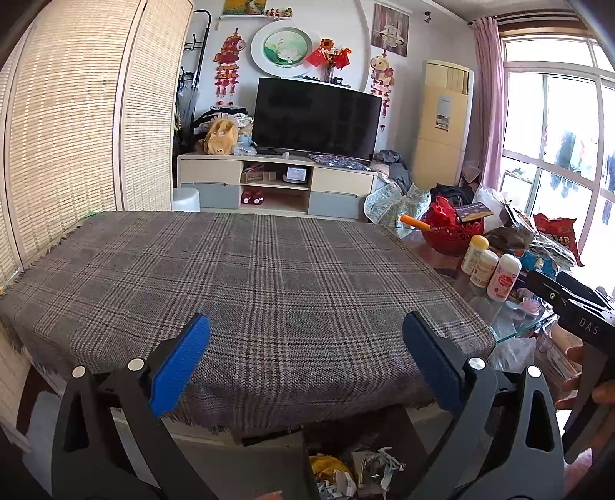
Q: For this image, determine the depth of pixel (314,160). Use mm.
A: Roughly 1678 millimeters
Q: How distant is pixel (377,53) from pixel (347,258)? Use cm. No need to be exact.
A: Roughly 231 centimeters
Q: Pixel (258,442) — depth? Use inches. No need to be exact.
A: Roughly 15 inches
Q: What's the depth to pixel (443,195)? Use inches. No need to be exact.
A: Roughly 64 inches
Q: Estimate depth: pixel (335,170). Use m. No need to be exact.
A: Roughly 1.63 meters
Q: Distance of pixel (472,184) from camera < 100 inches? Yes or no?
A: Yes
